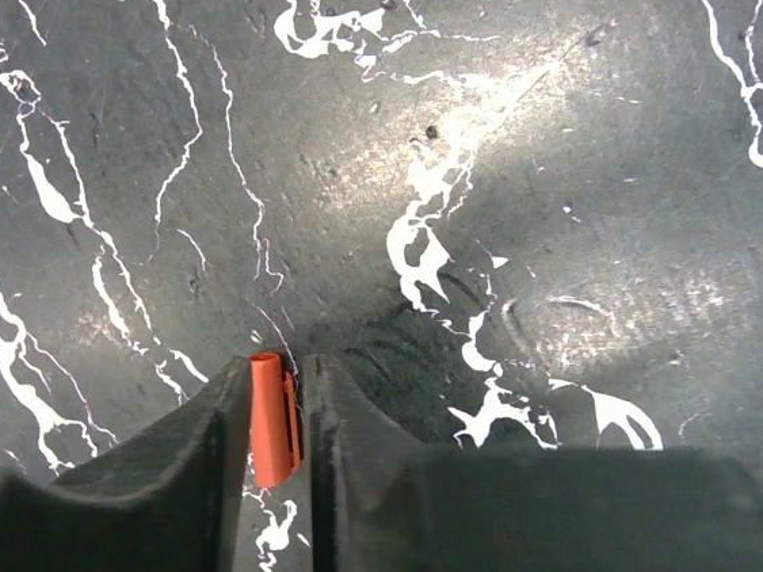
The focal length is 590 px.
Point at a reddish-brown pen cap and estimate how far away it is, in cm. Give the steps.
Position in the image: (273, 416)
Edge pixels: (269, 353), (278, 484)
Size in the image = √((278 − 269)² + (484 − 353)²) = 131 px
True size ≈ 4.1 cm
Distance = focal length × true size ÷ size in the image = 590 × 4.1 ÷ 131 = 18.5 cm
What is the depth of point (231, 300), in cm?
18.8
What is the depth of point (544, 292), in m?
0.16
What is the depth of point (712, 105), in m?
0.14
